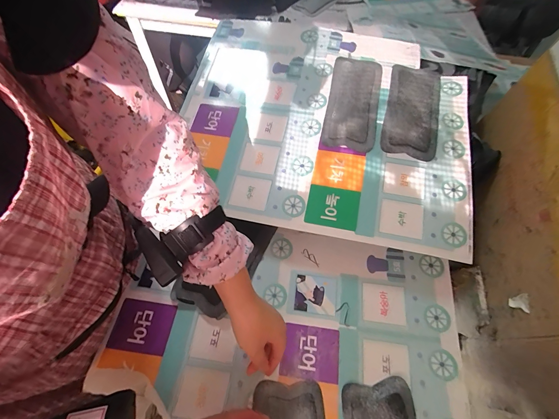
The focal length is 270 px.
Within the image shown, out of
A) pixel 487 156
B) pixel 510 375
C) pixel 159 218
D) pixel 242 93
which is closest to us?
pixel 159 218

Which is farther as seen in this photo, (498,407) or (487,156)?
(487,156)

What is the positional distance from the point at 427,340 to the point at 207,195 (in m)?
0.389

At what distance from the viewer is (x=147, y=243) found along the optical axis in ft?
1.004

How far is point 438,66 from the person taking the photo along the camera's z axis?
1.898 ft

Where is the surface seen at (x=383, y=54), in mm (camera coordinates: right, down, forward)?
(243, -361, 632)

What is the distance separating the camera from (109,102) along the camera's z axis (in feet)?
0.706

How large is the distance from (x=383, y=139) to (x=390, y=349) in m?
0.351

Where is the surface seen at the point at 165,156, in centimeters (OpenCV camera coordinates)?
(-11.3, -5.2, 26.9)

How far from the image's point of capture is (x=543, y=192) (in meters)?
0.380

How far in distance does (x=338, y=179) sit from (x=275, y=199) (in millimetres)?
116

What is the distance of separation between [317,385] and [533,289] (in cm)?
30.8

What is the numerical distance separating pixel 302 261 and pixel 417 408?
0.258 m

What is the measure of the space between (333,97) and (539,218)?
386 mm

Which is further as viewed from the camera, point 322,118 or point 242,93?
point 242,93

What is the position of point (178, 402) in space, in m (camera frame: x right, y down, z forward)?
(-0.139, 0.265, 0.373)

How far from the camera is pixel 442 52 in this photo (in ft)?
2.095

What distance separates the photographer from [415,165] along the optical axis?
18.83 inches

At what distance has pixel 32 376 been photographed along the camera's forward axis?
0.994 feet

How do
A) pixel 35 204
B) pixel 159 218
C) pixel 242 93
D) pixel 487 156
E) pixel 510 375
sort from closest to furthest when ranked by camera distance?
1. pixel 35 204
2. pixel 159 218
3. pixel 510 375
4. pixel 487 156
5. pixel 242 93

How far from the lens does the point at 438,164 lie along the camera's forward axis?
476mm

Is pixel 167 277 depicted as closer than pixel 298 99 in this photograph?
Yes

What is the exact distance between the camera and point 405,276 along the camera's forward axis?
1.505ft
